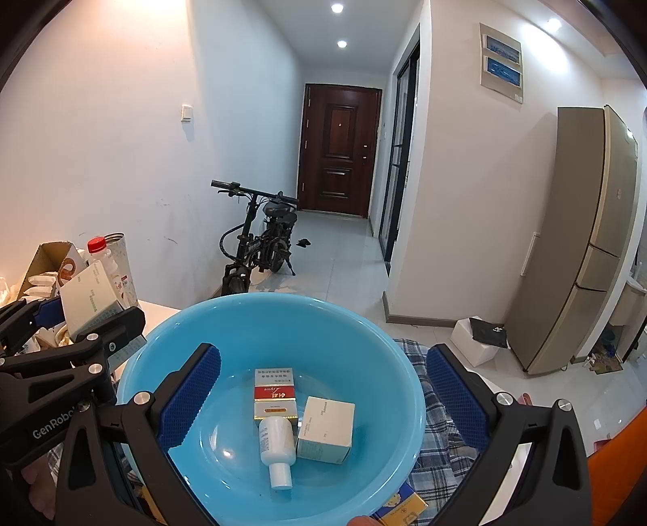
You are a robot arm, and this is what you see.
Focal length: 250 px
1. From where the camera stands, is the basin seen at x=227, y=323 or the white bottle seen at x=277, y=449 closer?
The white bottle
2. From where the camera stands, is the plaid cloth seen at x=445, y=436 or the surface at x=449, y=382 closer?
The surface at x=449, y=382
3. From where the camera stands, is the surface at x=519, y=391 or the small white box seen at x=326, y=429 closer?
The small white box seen at x=326, y=429
